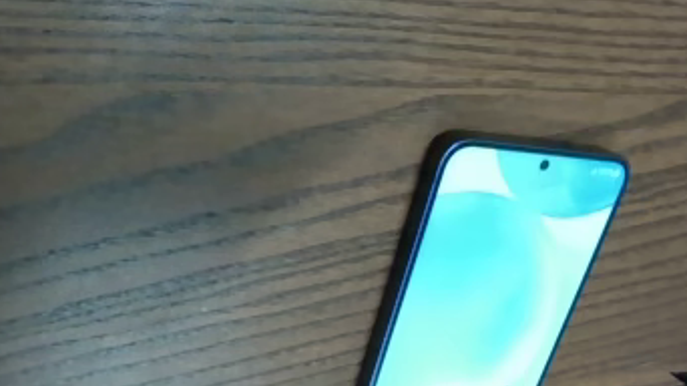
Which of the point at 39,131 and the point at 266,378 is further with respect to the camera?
the point at 266,378

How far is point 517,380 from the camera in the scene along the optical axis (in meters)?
0.244

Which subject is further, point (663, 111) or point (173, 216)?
point (663, 111)

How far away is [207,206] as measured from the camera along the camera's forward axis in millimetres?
173

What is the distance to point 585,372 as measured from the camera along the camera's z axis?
0.275 meters

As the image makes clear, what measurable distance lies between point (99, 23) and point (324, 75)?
0.057 m

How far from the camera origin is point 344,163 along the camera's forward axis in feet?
0.608

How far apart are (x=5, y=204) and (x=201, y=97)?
2.11 inches

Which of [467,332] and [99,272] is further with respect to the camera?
[467,332]

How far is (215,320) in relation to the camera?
189 millimetres

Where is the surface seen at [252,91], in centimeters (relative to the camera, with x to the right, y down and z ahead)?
(-2.3, -2.6, 16.5)

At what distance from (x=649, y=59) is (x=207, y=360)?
0.555 ft

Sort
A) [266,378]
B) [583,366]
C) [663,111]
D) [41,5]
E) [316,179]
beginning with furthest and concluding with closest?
[583,366]
[663,111]
[266,378]
[316,179]
[41,5]

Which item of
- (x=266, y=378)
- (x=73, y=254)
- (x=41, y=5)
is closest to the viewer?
(x=41, y=5)

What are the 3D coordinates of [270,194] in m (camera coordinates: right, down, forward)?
(-0.021, 0.000, 0.179)

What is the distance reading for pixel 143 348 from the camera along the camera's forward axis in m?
0.183

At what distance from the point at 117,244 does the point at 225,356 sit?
0.052 m

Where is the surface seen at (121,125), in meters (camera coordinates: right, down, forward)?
(-0.054, -0.016, 0.155)

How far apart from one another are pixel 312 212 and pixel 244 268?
0.083ft

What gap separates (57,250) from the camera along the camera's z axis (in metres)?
0.161

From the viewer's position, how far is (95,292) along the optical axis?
0.556 feet

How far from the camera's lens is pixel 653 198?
0.246 metres

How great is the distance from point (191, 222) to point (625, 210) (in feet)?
0.520
